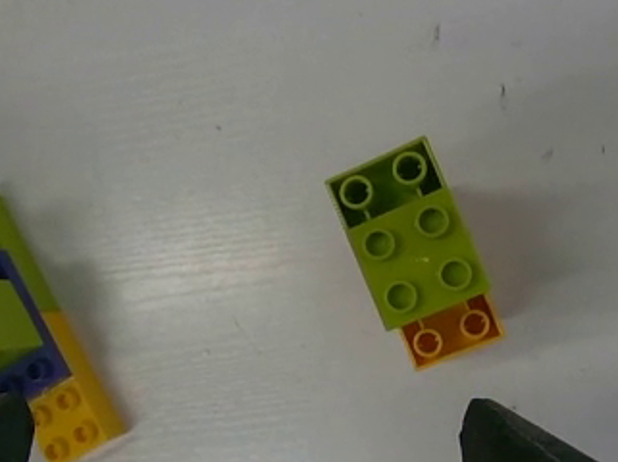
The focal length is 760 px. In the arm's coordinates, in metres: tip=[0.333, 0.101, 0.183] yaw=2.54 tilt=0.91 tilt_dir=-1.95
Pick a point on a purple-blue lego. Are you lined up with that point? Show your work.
Purple-blue lego: pixel (37, 372)
Where the gripper would land, going straight down: (371, 368)
Error right in the picture ~ -0.136 m
Error up in the picture ~ -0.002 m
Picture right, in the arm's axes = (cos(yaw), sin(yaw)) = (cos(2.54), sin(2.54)) = (-0.824, 0.566)
Picture up, in the arm's axes = (-sin(yaw), cos(yaw)) = (-0.566, -0.824)
Move = error right * picture right + error up * picture up = -0.136 * (-0.824, 0.566) + (-0.002) * (-0.566, -0.824) = (0.113, -0.075) m
Goal = tip + move = (0.333, 0.101) + (0.113, -0.075) = (0.446, 0.026) m
Length of the move = sqrt(0.113**2 + (-0.075)**2) = 0.136 m
Lined up (within 0.02 m)? 0.136 >= 0.02, so no
